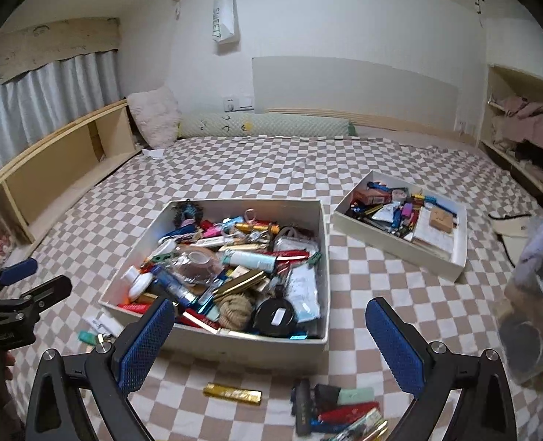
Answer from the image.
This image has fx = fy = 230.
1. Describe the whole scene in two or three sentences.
A room has a brown and white checkered surface with two white containers full of mixed small items, one larger than the other. A few loose objects, including a gold bar-shaped one, lie in front of the larger container. Black gripper parts with blue pads reach in from the edges, and there are pale walls, a curtain and wooden shelving in the background.
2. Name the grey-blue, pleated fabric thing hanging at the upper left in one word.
Curtain
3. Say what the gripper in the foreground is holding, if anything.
Nothing
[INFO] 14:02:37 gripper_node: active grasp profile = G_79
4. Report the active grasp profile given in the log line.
G_79
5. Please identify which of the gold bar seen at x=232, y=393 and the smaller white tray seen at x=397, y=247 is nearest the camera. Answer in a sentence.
The gold bar sits closer.
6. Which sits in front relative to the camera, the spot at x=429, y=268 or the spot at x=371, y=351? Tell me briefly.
The spot at x=371, y=351, by the look of it.
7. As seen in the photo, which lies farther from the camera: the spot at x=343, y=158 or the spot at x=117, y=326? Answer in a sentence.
That's the spot at x=343, y=158.
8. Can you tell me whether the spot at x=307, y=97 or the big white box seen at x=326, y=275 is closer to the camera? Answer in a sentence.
The big white box seen at x=326, y=275 is closest.
